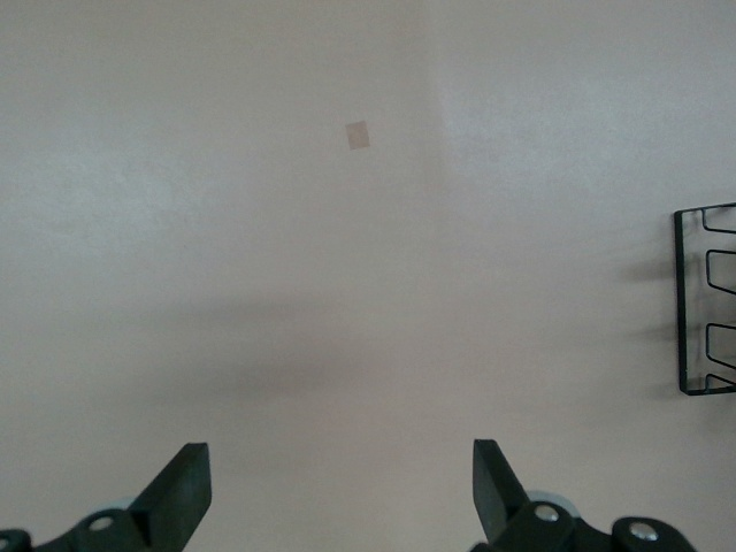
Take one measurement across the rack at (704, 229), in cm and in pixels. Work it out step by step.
Actual span ≈ 22.8 cm
Edges: (704, 207), (704, 393)
Apparent span = 393 - 207 = 186 px
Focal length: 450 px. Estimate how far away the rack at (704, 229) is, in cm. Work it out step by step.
Depth = focal length * actual span / apparent span = 450 * 22.8 / 186 = 55.2 cm
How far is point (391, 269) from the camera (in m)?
0.543
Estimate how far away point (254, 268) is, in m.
0.550
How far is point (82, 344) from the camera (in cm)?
57.5
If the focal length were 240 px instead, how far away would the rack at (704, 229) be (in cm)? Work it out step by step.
Depth = focal length * actual span / apparent span = 240 * 22.8 / 186 = 29.4 cm
